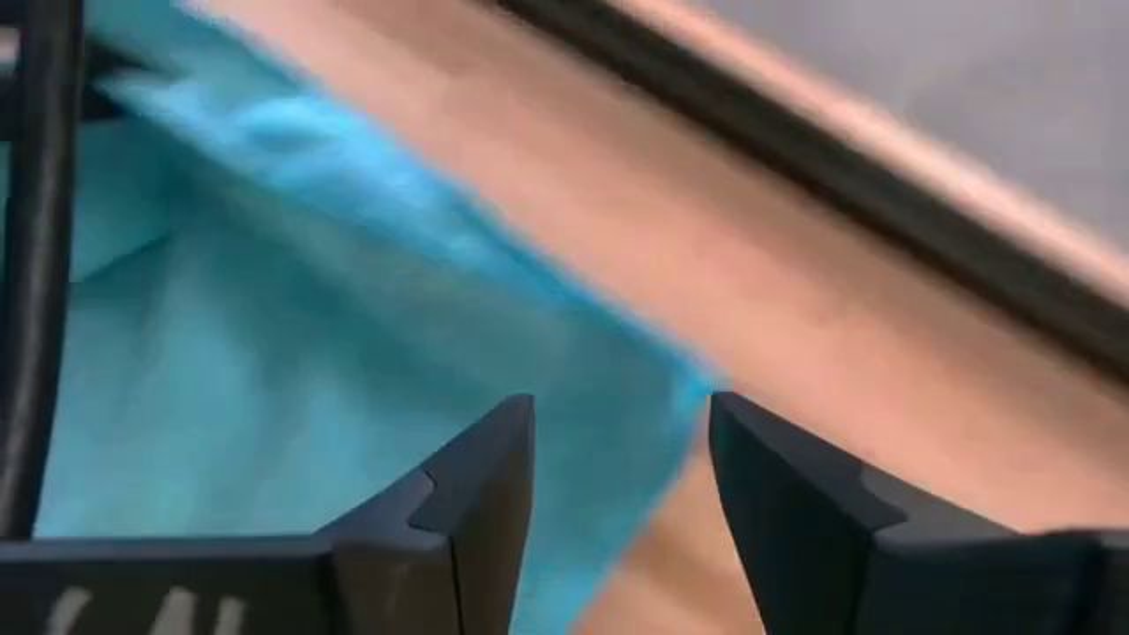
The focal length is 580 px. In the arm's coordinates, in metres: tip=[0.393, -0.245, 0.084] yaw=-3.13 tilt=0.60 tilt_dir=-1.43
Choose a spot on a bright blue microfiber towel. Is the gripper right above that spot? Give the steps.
Bright blue microfiber towel: at (314, 309)
Spot straight below the gripper: (625, 434)
Gap right in the image ≈ -0.110 m
Gap up in the image ≈ 0.043 m
Image right, in the arm's axes = (cos(yaw), sin(yaw)) = (cos(-3.13), sin(-3.13)) = (-1.000, -0.012)
Image up, in the arm's axes = (-sin(yaw), cos(yaw)) = (0.012, -1.000)
Move = gap right × image right + gap up × image up = -0.110 × (-1.000, -0.012) + 0.043 × (0.012, -1.000) = (0.111, -0.042) m
Goal = tip + move = (0.393, -0.245) + (0.111, -0.042) = (0.504, -0.287) m
Distance to move = √(0.111² + (-0.042)²) = 0.119 m
Lined up (within 0.02 m)? 0.119 ≥ 0.02, so no
